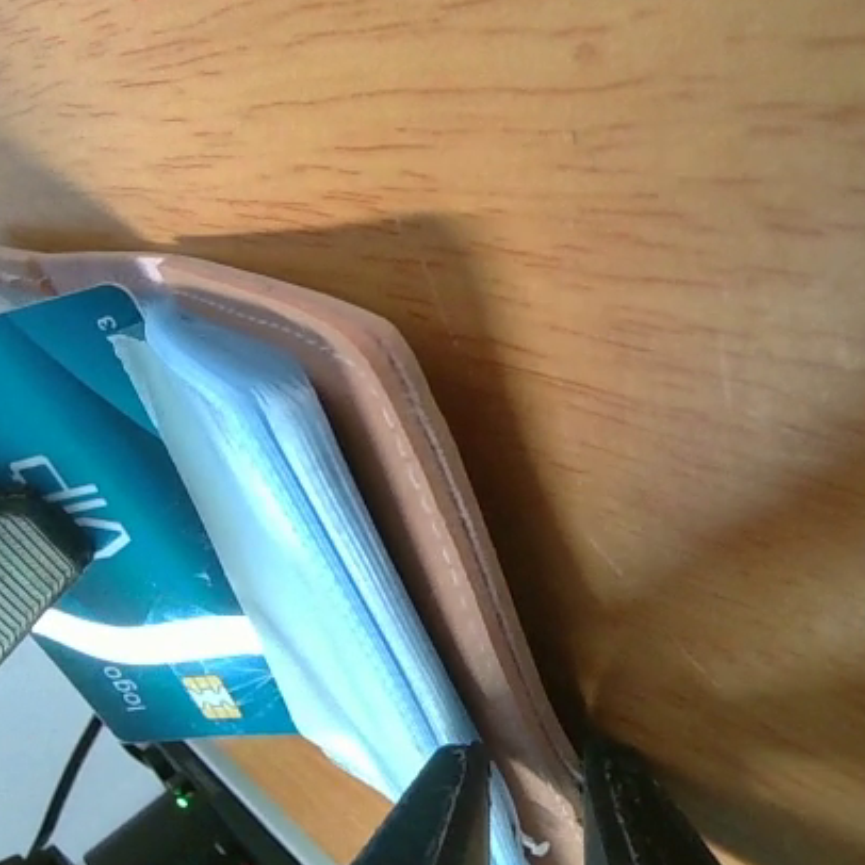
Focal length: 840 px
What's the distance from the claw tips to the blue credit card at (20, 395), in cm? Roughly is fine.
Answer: 9
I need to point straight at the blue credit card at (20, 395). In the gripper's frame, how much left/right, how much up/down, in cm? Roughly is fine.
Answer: left: 8, then up: 3
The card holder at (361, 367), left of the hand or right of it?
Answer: left
